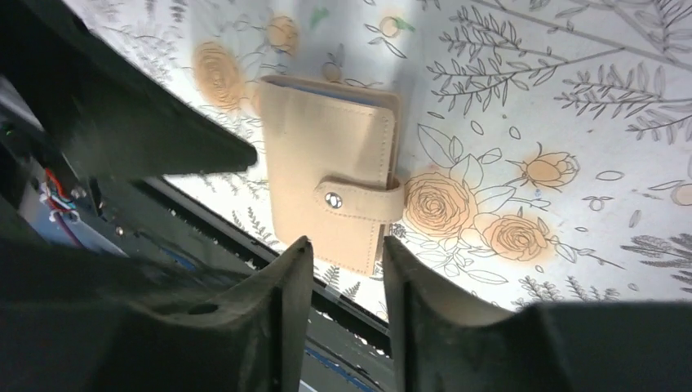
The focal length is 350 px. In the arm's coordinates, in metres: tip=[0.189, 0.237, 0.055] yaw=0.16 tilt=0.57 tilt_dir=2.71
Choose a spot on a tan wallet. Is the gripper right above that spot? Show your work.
Tan wallet: pixel (330, 122)
Where the gripper would land: (383, 199)
Offset right in the image ~ -0.032 m
Offset up in the image ~ 0.036 m
Image right, in the arm's axes = (cos(yaw), sin(yaw)) = (cos(0.16), sin(0.16)) = (0.987, 0.159)
Image up, in the arm's axes = (-sin(yaw), cos(yaw)) = (-0.159, 0.987)
Move = offset right * image right + offset up * image up = -0.032 * (0.987, 0.159) + 0.036 * (-0.159, 0.987) = (-0.037, 0.030) m
Goal = tip + move = (0.189, 0.237) + (-0.037, 0.030) = (0.152, 0.267) m
Length of the move = sqrt((-0.037)**2 + 0.030**2) = 0.048 m
Lined up (within 0.02 m)? 0.048 >= 0.02, so no
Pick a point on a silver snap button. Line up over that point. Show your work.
Silver snap button: pixel (332, 199)
Where the gripper would land: (383, 199)
Offset right in the image ~ -0.028 m
Offset up in the image ~ -0.006 m
Image right, in the arm's axes = (cos(yaw), sin(yaw)) = (cos(0.16), sin(0.16)) = (0.987, 0.159)
Image up, in the arm's axes = (-sin(yaw), cos(yaw)) = (-0.159, 0.987)
Move = offset right * image right + offset up * image up = -0.028 * (0.987, 0.159) + (-0.006) * (-0.159, 0.987) = (-0.027, -0.010) m
Goal = tip + move = (0.189, 0.237) + (-0.027, -0.010) = (0.162, 0.227) m
Length of the move = sqrt((-0.027)**2 + (-0.010)**2) = 0.029 m
Already lined up (within 0.02 m)? 0.029 >= 0.02, so no
